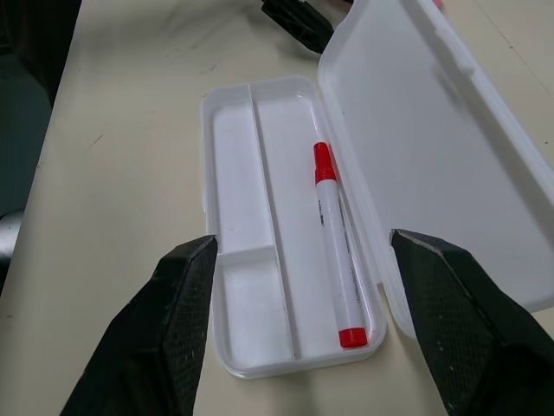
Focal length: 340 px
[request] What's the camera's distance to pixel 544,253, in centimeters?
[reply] roughly 11.0 cm
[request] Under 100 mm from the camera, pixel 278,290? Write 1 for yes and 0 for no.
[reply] 0
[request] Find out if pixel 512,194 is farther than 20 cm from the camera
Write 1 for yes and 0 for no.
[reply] 0
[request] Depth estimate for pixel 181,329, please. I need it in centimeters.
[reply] roughly 6.9 cm
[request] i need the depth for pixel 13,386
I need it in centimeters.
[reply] roughly 18.2 cm
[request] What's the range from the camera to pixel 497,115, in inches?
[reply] roughly 4.9 in
